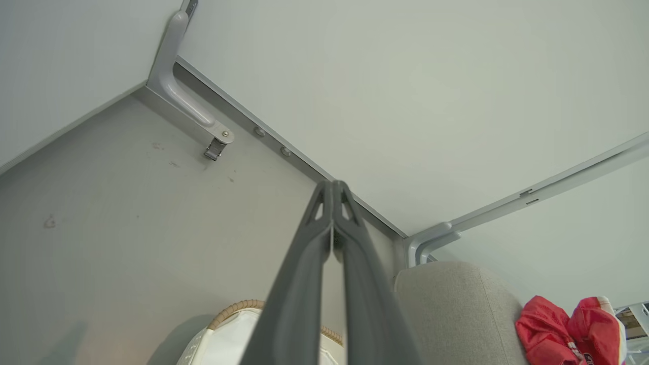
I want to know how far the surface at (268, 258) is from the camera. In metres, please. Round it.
about 0.59 metres
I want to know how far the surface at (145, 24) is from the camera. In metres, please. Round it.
about 0.37 metres
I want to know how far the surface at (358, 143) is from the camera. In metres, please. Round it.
about 0.70 metres
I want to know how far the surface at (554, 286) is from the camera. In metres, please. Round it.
about 1.02 metres
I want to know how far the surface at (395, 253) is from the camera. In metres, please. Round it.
about 0.95 metres
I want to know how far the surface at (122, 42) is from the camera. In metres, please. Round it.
about 0.35 metres
